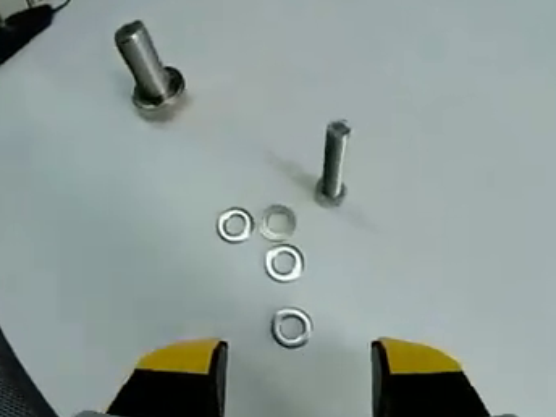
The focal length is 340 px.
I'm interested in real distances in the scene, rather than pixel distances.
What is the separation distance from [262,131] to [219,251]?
0.076m

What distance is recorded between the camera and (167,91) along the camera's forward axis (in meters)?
0.200

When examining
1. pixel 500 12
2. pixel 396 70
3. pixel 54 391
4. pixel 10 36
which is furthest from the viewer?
pixel 10 36

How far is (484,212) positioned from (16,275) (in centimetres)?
29.9

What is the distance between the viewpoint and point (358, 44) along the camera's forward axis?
0.737ft

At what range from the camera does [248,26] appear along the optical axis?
24.2 cm

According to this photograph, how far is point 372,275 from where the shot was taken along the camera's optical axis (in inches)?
6.43

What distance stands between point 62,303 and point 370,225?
0.608ft

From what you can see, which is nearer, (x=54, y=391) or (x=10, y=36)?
(x=54, y=391)

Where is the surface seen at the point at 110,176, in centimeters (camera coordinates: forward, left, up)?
(20.0, 10.8, 1.9)

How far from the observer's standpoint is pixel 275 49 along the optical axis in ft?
0.750

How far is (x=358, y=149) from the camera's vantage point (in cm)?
19.1

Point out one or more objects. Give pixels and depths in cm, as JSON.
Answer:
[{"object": "thicker stud", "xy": [144, 68], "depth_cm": 17.6}, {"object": "white table", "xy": [522, 65], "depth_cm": 20.9}, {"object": "slim threaded stud", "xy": [333, 162], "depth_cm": 14.5}]

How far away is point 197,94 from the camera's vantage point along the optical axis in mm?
218

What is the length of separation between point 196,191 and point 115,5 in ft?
0.851

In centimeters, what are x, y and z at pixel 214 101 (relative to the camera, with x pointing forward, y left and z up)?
(21.4, 4.2, 7.1)

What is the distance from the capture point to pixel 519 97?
197mm
